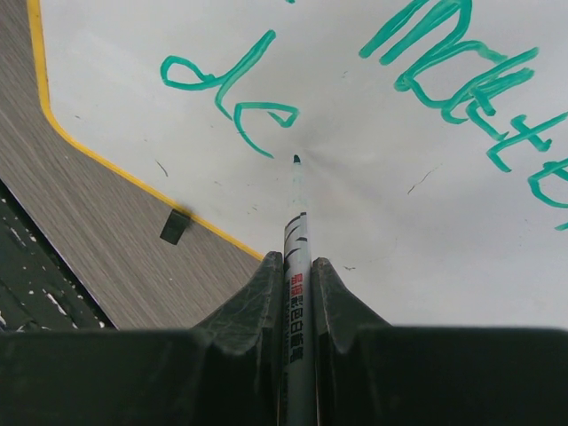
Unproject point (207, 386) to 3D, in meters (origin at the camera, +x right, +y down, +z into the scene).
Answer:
(-0.009, 0.019, 0.043)

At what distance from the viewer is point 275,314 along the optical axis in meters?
0.10

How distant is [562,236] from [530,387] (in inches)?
6.58

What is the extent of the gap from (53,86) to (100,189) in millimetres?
87

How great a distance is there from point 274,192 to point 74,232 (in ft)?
0.56

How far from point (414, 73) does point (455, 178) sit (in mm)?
52

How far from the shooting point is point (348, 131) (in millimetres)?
165

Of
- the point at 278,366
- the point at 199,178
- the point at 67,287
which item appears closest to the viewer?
the point at 278,366

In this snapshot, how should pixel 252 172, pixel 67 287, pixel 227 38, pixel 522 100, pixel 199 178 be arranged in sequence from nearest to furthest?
pixel 522 100 < pixel 227 38 < pixel 252 172 < pixel 199 178 < pixel 67 287

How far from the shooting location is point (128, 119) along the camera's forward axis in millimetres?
216

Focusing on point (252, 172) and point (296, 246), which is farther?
point (252, 172)

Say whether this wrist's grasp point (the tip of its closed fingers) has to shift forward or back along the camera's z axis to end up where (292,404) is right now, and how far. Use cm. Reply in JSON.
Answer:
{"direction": "back", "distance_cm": 6.0}

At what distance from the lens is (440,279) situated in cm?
21.7

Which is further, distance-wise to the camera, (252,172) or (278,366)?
(252,172)

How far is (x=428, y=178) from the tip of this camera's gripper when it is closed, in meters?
0.07

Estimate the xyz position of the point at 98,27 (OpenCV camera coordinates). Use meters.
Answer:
(-0.082, -0.083, 0.176)

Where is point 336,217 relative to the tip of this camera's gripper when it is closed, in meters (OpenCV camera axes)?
(0.024, -0.017, 0.062)

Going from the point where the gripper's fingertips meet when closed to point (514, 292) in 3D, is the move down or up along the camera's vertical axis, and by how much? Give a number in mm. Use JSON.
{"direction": "down", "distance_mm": 23}

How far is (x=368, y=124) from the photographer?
0.521ft

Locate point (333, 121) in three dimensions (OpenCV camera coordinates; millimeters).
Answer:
(21, -39, 165)

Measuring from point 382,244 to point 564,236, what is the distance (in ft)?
0.28

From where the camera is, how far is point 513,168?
0.484 feet

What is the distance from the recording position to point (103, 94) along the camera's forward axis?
208mm

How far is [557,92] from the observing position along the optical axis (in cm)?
12.1

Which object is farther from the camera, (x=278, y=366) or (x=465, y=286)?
(x=465, y=286)

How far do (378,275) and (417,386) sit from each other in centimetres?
21.3

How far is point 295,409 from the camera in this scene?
8.8 centimetres
